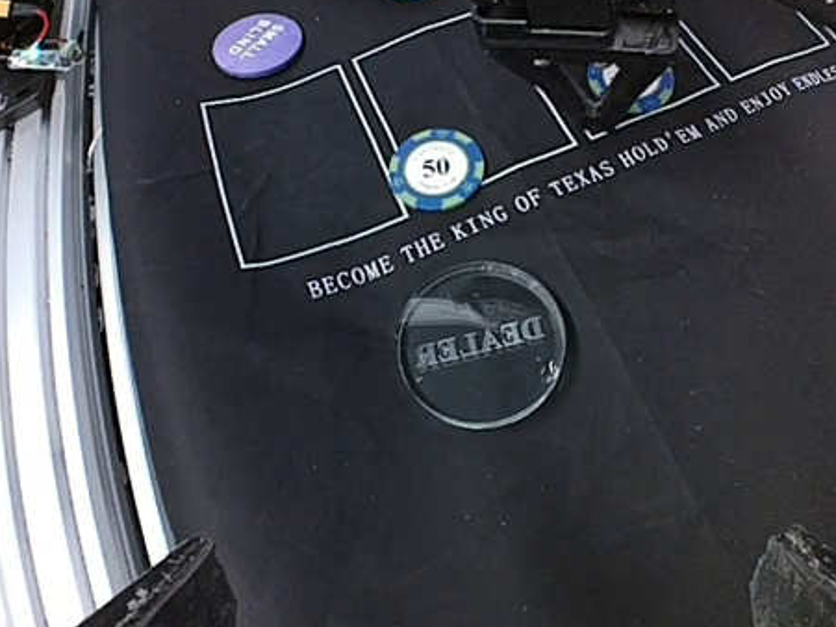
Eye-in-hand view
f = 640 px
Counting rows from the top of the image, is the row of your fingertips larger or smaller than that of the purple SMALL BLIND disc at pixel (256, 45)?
The row number is larger for the fingertips.
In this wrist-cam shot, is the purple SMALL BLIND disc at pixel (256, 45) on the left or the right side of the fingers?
The purple SMALL BLIND disc at pixel (256, 45)? left.
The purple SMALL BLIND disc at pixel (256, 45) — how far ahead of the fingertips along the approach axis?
Around 0.252m forward.
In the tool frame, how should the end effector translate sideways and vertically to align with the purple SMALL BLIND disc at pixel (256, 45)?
Move 0.116m left and 0.059m up.
